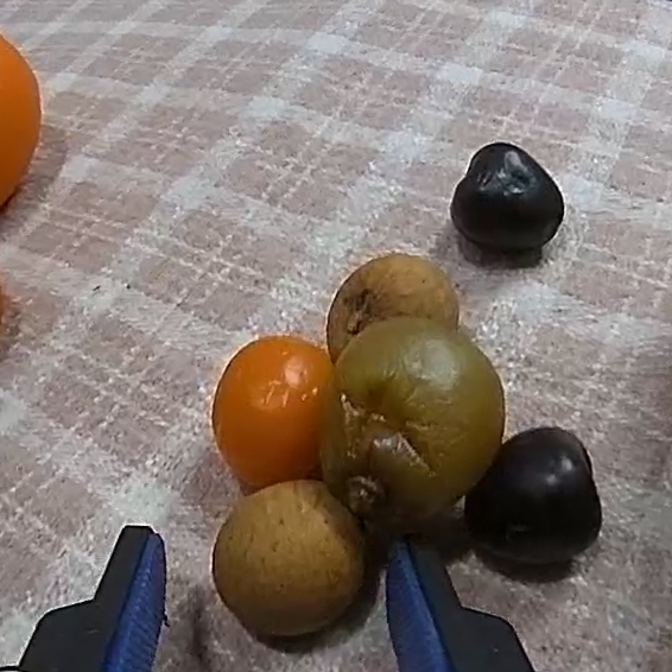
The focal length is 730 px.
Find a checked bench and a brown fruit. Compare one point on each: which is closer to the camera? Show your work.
Checked bench: at (264, 69), depth ≈ 23.0 cm
Brown fruit: at (290, 558), depth ≈ 11.3 cm
Depths: 11.3 < 23.0
Closer: brown fruit
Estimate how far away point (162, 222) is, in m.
0.20
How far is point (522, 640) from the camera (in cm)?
11.3
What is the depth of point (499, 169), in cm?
15.2
